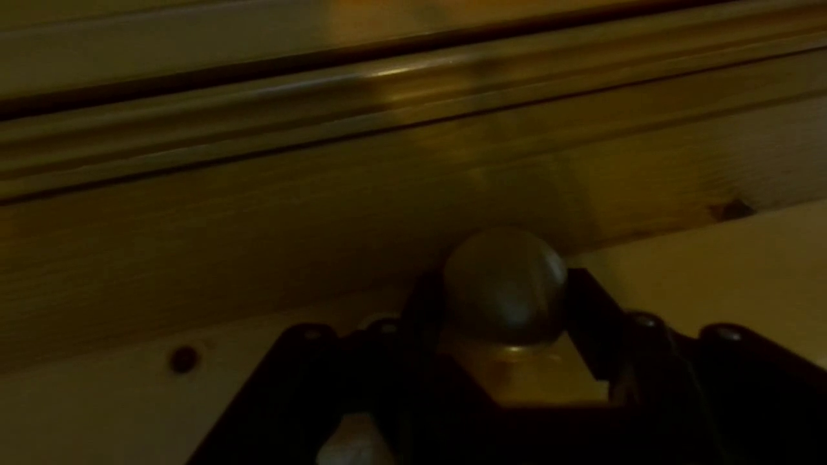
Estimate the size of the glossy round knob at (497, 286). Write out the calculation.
Actual size ~ 3.8 cm
Opposite edges: (445, 286), (564, 286)
Size in the image = 564 - 445 = 119 px
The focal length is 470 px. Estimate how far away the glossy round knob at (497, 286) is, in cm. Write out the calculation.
Distance from the camera = focal length * actual size / size in the image = 470 * 3.8 / 119 = 15.0 cm
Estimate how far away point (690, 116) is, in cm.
20.9
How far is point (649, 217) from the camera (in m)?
0.199
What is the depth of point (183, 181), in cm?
17.8
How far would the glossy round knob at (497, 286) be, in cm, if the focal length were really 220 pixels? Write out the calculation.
Distance from the camera = focal length * actual size / size in the image = 220 * 3.8 / 119 = 7.0 cm
